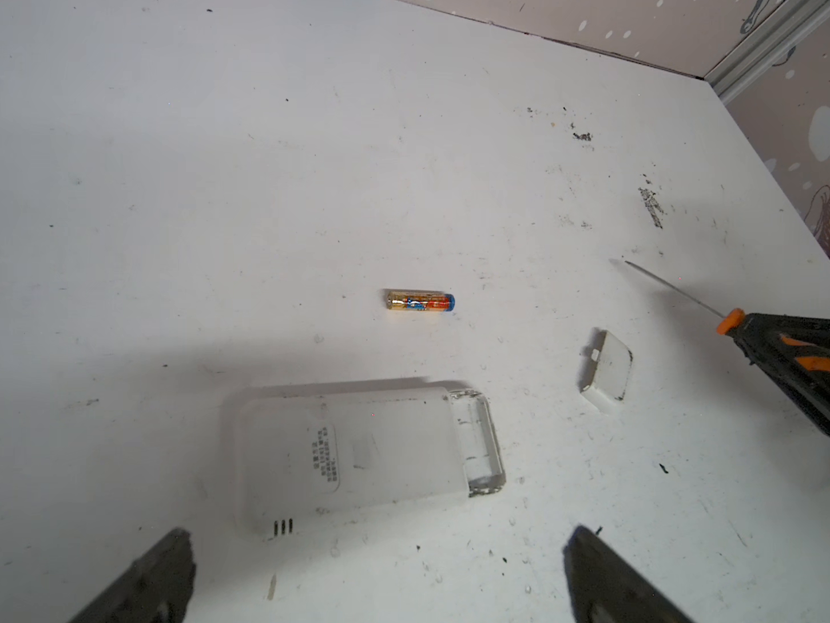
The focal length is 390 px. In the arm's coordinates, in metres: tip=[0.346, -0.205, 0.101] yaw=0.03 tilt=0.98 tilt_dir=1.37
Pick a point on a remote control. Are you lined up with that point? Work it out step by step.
Remote control: pixel (352, 457)
Where the gripper would land if lowered vertically: (307, 543)
Error right in the image ≈ 0.015 m
Error up in the image ≈ 0.032 m
Image right, in the arm's axes = (cos(yaw), sin(yaw)) = (cos(0.03), sin(0.03)) = (1.000, 0.030)
Image up, in the arm's axes = (-sin(yaw), cos(yaw)) = (-0.030, 1.000)
Move = error right × image right + error up × image up = 0.015 × (1.000, 0.030) + 0.032 × (-0.030, 1.000) = (0.014, 0.032) m
Target = tip + move = (0.346, -0.205) + (0.014, 0.032) = (0.360, -0.173) m
Distance to move = √(0.014² + 0.032²) = 0.035 m
Lined up (within 0.02 m)? 0.035 ≥ 0.02, so no
